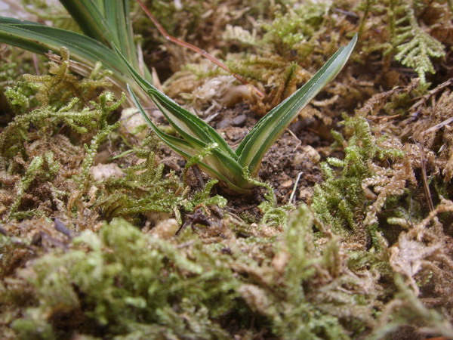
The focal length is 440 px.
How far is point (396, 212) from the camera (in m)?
0.09
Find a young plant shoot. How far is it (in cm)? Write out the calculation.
Location: (252, 143)
Endpoints: (166, 143), (349, 55)
Size in the image = √((349 − 166)² + (143 − 55)²) = 203 px
Physical size ≈ 4.4 cm
Distance = focal length × physical size / size in the image = 440 × 4.4 / 203 = 9.5 cm
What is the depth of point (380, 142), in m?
0.10
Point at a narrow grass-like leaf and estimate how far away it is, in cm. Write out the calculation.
Location: (288, 112)
Endpoints: (240, 163), (356, 35)
Size in the image = √((356 − 240)² + (163 − 35)²) = 173 px
Physical size ≈ 3.7 cm
Distance = focal length × physical size / size in the image = 440 × 3.7 / 173 = 9.4 cm
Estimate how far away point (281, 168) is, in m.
0.11
